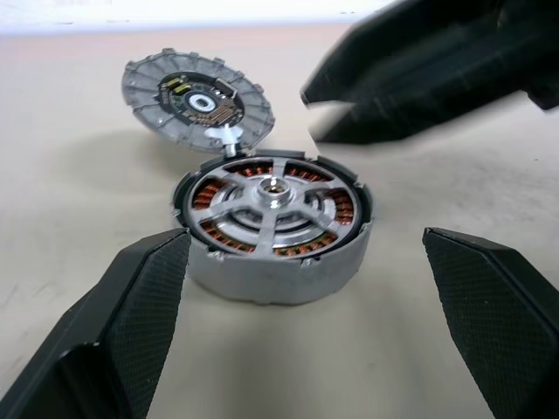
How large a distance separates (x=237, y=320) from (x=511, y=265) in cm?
9.3

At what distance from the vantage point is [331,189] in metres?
0.165

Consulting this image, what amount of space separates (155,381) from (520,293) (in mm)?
76

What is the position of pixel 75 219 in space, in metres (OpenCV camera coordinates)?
(-0.104, 0.005, 0.178)

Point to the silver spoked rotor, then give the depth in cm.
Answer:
(272, 205), 14.9 cm

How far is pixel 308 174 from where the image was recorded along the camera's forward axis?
7.01 inches

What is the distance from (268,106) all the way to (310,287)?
0.133 meters

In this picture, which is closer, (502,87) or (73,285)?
(502,87)

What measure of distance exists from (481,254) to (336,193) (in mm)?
92

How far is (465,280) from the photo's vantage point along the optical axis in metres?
0.081

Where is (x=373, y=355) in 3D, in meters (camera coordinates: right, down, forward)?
(0.033, 0.050, 0.119)

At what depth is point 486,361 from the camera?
0.237 feet

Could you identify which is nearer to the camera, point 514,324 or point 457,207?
point 514,324

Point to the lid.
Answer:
[196,97]

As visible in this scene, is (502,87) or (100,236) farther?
(100,236)

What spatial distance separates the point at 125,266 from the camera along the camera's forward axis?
2.81 inches

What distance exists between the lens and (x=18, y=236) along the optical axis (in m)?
0.166

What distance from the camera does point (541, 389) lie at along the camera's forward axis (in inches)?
2.38

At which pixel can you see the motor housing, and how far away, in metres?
(272, 281), 0.125 metres

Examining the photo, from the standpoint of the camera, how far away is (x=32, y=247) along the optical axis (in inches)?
6.33
